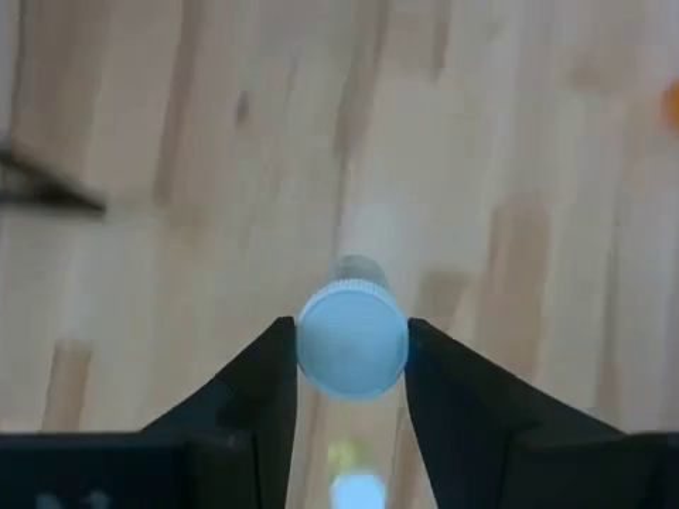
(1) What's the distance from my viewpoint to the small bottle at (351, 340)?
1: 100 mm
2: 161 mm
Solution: 1
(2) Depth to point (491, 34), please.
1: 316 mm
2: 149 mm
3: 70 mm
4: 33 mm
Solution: 1
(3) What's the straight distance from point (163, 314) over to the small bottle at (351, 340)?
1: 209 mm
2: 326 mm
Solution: 1
